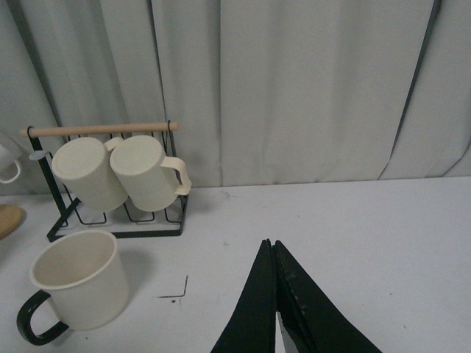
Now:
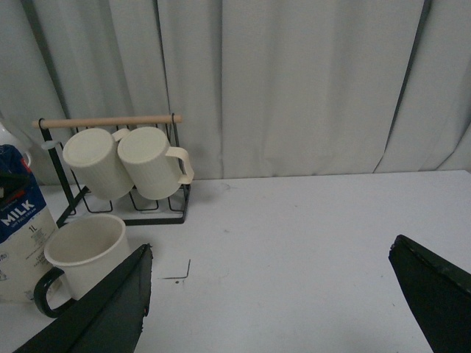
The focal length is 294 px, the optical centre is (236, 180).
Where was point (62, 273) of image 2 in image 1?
[48, 296]
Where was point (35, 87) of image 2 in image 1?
[24, 93]
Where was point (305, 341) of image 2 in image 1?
out of view
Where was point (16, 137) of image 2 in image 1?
[5, 146]
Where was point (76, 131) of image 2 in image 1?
[68, 139]
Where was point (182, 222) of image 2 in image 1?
[179, 234]
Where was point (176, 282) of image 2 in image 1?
[173, 301]
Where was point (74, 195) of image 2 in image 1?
[66, 206]
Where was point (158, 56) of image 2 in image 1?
[153, 60]
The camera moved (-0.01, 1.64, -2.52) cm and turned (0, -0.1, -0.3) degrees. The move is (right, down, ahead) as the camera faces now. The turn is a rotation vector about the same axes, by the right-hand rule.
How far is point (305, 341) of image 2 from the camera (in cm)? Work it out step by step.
In image 1: out of view, so can't triangulate
Depth by eye ≈ 33.7 cm
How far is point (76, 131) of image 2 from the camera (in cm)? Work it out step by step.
In image 1: (68, 139)
Lens distortion: small
Corrected for the turn = (68, 139) rotated by (0, 0.1, 0.3) degrees = (69, 138)
Shift in x = 69 − 76 = -7 px, too small to triangulate
Depth by eye ≈ 51.7 cm
